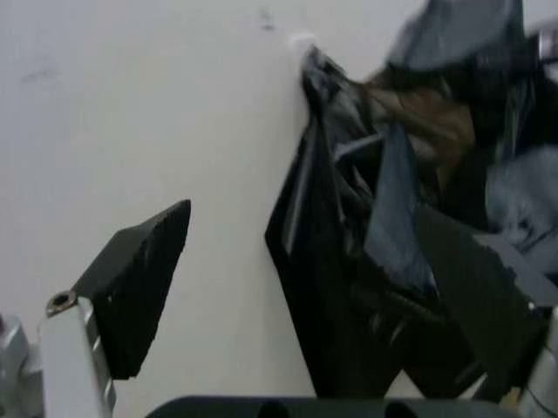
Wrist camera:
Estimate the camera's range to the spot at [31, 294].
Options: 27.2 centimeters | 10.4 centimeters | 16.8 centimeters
27.2 centimeters

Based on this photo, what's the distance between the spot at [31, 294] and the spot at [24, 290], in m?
0.007 meters

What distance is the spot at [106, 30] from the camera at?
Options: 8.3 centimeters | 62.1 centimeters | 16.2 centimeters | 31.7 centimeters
31.7 centimeters

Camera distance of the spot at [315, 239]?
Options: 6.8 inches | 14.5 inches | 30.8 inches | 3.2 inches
14.5 inches

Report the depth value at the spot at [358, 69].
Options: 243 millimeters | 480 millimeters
480 millimeters

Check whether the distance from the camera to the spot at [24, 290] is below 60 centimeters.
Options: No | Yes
Yes

